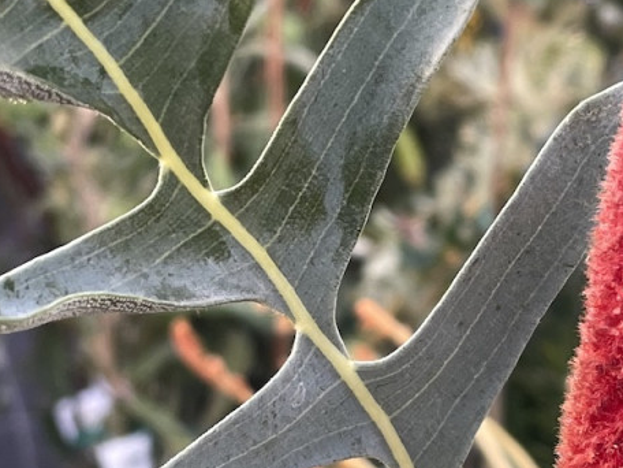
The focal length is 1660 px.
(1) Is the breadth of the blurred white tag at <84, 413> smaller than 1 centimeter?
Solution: nope
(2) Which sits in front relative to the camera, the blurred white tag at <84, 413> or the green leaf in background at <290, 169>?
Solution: the green leaf in background
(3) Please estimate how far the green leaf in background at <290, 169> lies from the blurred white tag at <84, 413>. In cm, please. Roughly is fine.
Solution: 37 centimeters
